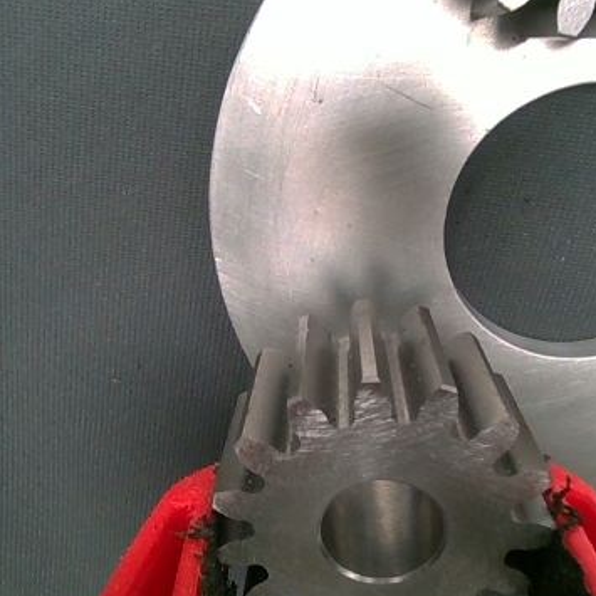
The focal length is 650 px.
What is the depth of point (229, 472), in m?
0.078
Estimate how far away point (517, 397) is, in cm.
12.7
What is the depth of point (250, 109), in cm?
10.9
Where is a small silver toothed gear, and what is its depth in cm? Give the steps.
Position in the image: (366, 479)
Opposite edges: (223, 458), (540, 495)
Span in pixels = sqrt((540 - 223)^2 + (495 - 458)^2) = 319 px
True span: about 3.8 cm
Depth = focal length * true span / span in pixels = 650 * 3.8 / 319 = 7.7 cm
